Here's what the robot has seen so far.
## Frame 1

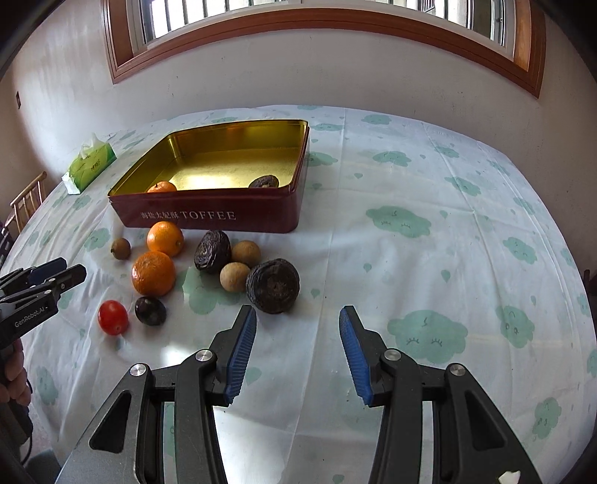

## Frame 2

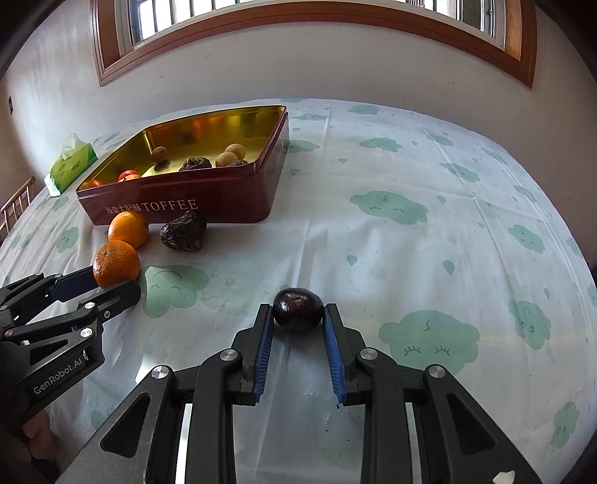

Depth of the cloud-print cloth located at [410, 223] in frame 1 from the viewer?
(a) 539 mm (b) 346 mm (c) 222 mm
(c)
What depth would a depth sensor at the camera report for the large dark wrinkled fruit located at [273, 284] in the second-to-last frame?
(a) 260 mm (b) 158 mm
(b)
